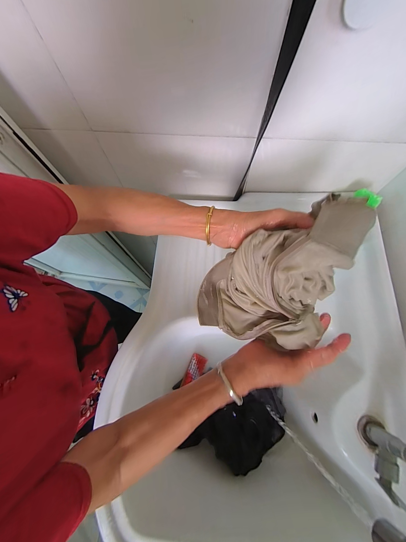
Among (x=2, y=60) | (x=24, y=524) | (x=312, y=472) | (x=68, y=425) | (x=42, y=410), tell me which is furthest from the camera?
(x=312, y=472)

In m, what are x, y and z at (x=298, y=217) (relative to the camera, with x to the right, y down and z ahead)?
(0.122, -0.068, 0.253)

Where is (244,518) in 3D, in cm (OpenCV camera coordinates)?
(7.4, 44.8, 36.0)

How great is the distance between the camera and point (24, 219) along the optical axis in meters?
0.206

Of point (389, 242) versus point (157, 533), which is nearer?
point (157, 533)

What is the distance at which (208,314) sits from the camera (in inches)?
13.07

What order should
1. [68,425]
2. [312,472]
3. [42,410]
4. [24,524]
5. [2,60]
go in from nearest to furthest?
[24,524] → [42,410] → [68,425] → [2,60] → [312,472]

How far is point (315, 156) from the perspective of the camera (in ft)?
1.362

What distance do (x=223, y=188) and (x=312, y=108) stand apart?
0.246 meters

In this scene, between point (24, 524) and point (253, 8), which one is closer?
point (24, 524)

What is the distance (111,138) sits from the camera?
0.420 m

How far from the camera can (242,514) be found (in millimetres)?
366

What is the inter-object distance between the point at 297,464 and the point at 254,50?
0.831 metres

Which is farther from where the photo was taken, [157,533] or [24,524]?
[157,533]

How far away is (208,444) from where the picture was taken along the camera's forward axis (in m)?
0.512

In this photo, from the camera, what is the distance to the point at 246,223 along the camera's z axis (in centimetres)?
28.6

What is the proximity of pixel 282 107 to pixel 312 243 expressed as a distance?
279 mm

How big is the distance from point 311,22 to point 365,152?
0.258 metres

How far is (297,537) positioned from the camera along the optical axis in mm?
333

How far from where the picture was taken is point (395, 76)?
11.20 inches

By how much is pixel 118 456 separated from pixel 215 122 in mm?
533

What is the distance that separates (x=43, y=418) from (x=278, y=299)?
300 millimetres

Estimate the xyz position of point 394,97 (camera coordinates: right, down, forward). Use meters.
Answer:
(0.296, -0.267, 0.307)
